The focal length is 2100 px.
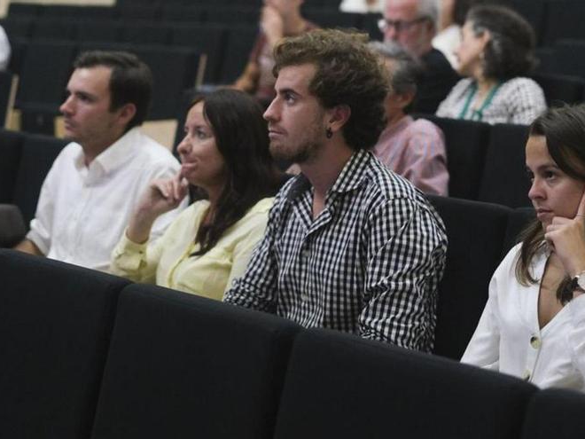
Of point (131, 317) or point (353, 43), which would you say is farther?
point (353, 43)

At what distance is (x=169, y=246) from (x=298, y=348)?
1600mm

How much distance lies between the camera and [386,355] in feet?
6.83

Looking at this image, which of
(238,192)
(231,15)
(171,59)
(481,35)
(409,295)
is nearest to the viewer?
(409,295)

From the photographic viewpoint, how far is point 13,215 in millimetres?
4330

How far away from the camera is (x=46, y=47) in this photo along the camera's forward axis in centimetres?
838

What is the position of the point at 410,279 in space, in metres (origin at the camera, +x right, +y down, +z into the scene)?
(0.16, 0.08, 2.90)

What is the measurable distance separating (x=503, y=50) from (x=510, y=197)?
0.94m

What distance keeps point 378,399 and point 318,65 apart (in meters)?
1.13

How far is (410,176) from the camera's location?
4.29m

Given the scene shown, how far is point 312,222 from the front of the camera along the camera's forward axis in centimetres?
311

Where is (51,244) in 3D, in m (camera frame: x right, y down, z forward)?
(-0.51, 0.05, 4.47)

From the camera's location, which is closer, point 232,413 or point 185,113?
point 232,413

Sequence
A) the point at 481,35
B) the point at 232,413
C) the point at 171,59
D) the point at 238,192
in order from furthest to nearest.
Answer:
the point at 171,59 → the point at 481,35 → the point at 238,192 → the point at 232,413

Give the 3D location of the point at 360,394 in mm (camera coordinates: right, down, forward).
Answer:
(68, 175, 2105)

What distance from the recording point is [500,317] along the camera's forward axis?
8.73 ft

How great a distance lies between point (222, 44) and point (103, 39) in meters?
1.00

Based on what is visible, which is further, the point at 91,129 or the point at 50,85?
the point at 50,85

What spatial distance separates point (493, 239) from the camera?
3.04 meters

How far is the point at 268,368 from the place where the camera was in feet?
7.36

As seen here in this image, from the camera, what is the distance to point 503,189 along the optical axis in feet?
14.1

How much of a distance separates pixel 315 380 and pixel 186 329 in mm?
271

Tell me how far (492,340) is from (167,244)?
3.96ft
